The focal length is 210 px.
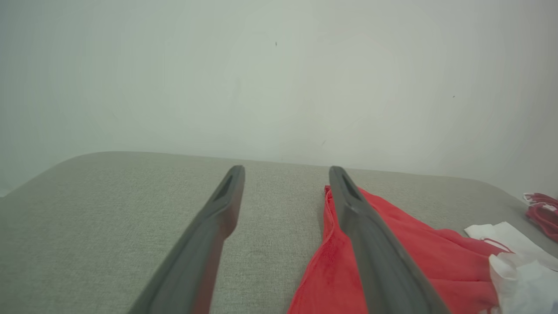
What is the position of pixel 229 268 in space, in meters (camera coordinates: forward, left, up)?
(0.218, 0.051, -0.106)

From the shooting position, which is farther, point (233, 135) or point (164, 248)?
point (233, 135)

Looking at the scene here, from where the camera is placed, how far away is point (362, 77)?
0.591 metres

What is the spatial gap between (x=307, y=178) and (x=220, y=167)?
0.170 m

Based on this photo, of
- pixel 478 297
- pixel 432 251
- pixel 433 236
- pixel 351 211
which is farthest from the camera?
pixel 433 236

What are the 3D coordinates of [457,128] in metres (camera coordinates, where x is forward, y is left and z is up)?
(0.701, -0.609, 0.131)

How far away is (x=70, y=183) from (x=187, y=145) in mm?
315

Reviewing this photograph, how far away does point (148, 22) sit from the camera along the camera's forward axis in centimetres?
47.6

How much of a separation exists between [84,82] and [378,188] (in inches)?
28.84

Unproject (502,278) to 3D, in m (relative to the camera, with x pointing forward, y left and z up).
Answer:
(0.186, -0.213, -0.106)

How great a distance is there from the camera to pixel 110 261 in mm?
207

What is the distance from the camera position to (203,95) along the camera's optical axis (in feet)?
1.830

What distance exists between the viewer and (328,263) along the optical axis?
230 millimetres

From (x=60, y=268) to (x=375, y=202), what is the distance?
0.394m

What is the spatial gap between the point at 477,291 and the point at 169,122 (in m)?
0.667

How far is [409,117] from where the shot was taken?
0.662 metres

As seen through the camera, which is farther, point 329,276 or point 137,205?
point 137,205

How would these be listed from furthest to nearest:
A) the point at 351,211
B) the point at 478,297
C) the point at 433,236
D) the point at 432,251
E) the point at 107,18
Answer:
the point at 107,18 → the point at 433,236 → the point at 432,251 → the point at 478,297 → the point at 351,211

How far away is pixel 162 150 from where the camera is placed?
0.603 meters

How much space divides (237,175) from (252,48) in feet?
1.723

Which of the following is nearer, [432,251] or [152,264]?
[152,264]

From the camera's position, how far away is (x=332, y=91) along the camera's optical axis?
1.957ft

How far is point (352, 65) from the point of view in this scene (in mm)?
575
